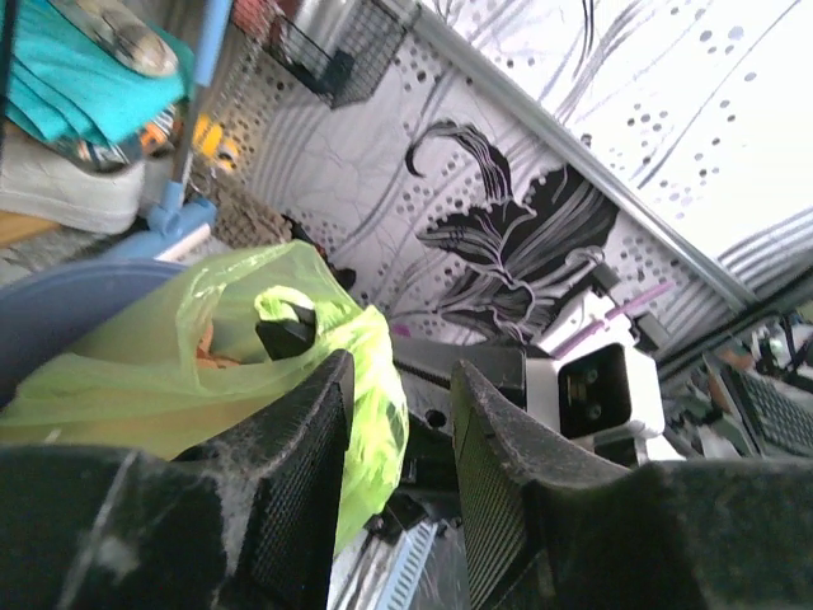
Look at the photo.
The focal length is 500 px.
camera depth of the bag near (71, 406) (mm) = 254
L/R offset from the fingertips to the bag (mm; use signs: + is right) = -173
